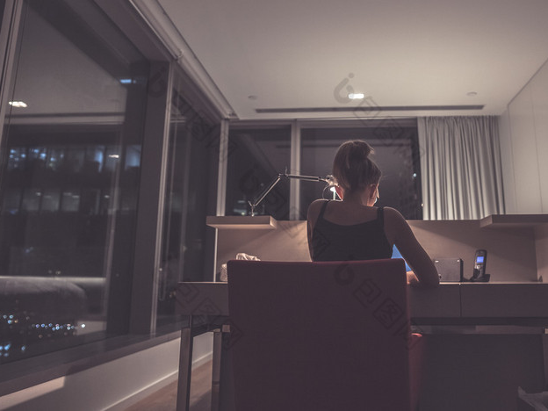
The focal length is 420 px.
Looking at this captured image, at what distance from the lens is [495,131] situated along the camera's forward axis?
14.6 ft

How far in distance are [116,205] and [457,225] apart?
7.19 feet

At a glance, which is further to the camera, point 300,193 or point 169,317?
point 300,193

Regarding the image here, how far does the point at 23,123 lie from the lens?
6.42 feet

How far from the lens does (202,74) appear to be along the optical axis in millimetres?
3816

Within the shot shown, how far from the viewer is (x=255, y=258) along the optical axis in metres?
2.37

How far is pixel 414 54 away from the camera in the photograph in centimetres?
332

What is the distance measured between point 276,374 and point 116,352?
1.61m

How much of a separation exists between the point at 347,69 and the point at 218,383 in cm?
278

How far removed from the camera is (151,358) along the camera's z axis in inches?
108

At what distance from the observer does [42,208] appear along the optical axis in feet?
6.93

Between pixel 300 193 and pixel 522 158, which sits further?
pixel 300 193

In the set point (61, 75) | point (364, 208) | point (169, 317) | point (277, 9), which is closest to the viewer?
point (364, 208)

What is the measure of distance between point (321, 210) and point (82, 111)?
5.86ft

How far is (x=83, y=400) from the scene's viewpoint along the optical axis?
79.0 inches

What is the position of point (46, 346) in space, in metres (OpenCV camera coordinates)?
(-1.15, 0.71, 2.14)

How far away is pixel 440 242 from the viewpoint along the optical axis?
7.88 feet

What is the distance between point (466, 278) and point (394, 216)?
1338 mm

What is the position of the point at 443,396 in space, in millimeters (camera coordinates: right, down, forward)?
(702, 793, 1731)

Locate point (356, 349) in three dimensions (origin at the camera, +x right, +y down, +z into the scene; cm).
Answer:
(19, 33, 97)

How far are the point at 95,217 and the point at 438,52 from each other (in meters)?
2.80

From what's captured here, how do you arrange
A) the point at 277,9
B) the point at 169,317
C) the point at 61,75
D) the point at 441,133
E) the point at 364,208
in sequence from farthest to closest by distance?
the point at 441,133 > the point at 169,317 > the point at 277,9 > the point at 61,75 > the point at 364,208

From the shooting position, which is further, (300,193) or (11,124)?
(300,193)
